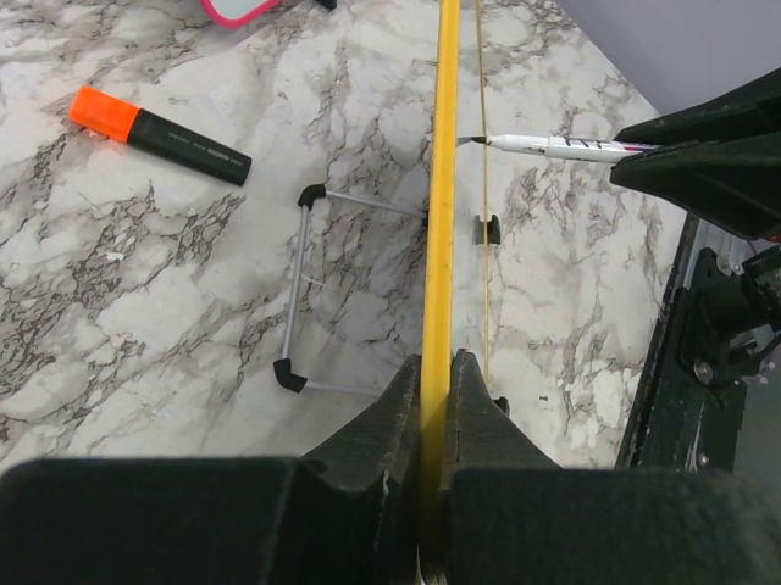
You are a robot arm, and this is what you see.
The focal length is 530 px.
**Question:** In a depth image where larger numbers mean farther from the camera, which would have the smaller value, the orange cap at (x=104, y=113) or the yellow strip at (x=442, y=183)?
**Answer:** the yellow strip

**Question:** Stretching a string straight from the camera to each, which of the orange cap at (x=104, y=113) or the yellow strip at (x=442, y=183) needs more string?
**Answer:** the orange cap

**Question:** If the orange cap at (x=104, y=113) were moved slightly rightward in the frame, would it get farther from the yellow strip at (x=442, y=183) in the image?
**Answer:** no

